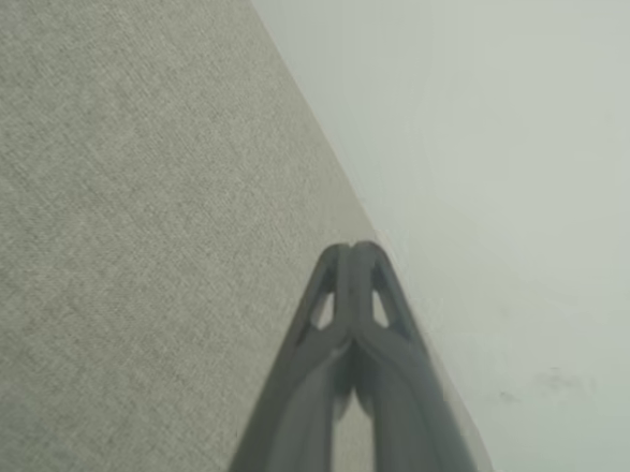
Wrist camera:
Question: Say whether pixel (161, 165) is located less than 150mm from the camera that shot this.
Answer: no

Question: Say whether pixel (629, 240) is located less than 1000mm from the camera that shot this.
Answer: yes

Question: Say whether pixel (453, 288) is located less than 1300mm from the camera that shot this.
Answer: yes

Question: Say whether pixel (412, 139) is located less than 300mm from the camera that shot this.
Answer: no

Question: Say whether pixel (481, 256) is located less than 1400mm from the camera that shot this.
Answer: yes

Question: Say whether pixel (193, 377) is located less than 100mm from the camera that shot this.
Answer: no

